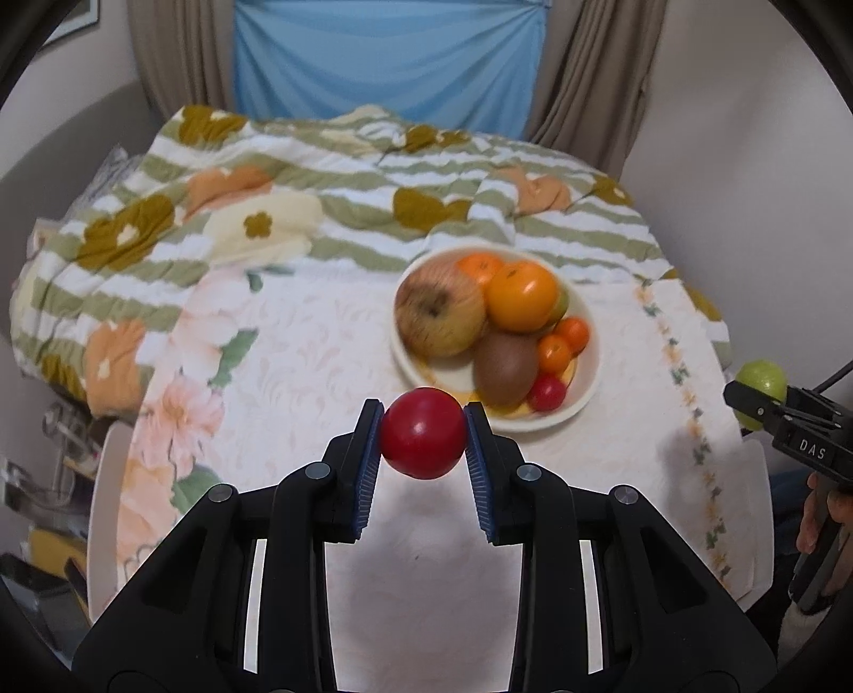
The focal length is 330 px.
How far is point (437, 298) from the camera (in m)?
0.236
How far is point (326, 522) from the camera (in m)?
0.062
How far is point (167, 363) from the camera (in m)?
0.246
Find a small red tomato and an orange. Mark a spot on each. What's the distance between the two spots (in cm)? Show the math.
Small red tomato: at (425, 432), depth ≈ 10.3 cm
Orange: at (522, 292), depth ≈ 23.2 cm
Difference across the image ≈ 9.2 cm
Depth difference = 23.2 - 10.3 = 12.9 cm
Total distance = √(difference across the image² + depth difference²) = √(9.2² + 12.9²) = 15.8 cm
